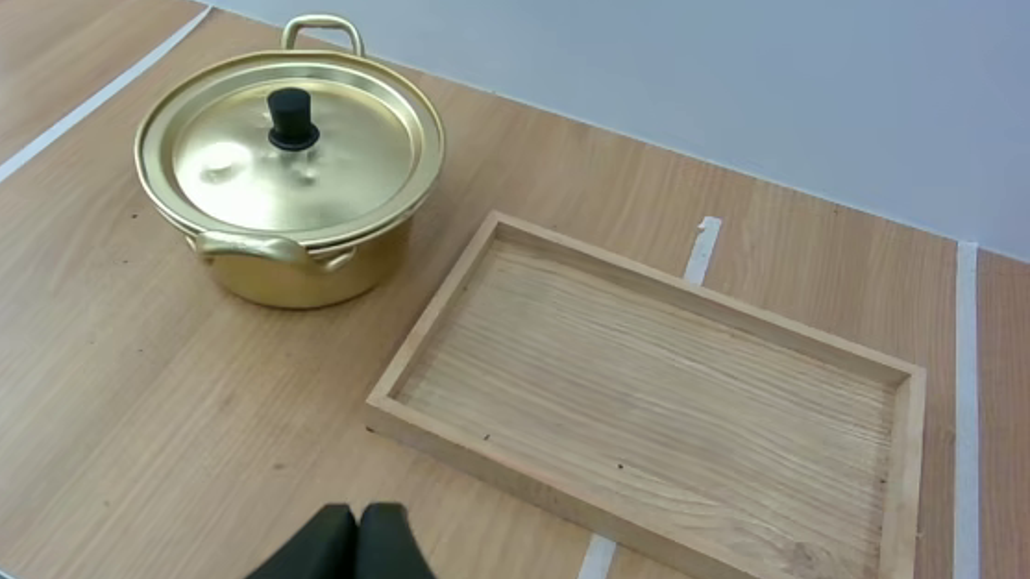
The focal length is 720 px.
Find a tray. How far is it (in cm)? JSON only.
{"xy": [642, 380], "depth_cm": 39.3}
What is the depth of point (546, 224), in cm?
47.6
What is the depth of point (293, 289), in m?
0.395
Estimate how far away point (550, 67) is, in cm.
52.6
